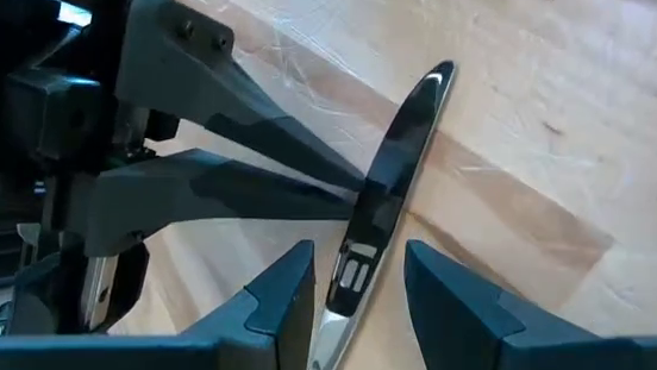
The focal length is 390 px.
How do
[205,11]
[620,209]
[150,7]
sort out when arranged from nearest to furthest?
[620,209]
[150,7]
[205,11]

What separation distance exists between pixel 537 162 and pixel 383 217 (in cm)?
4.2

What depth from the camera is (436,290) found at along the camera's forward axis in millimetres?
81

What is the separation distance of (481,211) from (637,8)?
0.05 m

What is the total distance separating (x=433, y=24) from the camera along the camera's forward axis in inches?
4.01

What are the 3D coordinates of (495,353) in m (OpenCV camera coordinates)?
(0.026, 0.027, 0.060)

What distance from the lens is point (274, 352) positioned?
54 millimetres

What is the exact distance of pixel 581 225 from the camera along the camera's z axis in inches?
3.09

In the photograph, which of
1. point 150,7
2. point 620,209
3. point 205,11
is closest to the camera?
point 620,209

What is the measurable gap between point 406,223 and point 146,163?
0.08m

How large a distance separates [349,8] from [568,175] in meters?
0.08

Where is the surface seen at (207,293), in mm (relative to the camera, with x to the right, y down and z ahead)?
(-57, 51, 180)

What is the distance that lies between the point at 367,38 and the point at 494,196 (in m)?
0.06

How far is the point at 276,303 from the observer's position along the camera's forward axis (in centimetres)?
6.7

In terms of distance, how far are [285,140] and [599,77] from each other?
0.08 m

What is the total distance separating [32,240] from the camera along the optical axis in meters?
0.13

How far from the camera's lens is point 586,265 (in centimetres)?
7.8

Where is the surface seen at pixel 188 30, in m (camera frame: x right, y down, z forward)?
(-0.038, -0.042, 0.105)

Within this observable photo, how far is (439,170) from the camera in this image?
0.10m

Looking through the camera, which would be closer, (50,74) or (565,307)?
(565,307)

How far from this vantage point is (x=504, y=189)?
0.09m

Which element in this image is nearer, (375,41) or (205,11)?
(375,41)

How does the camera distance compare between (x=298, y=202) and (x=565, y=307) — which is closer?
(x=565, y=307)
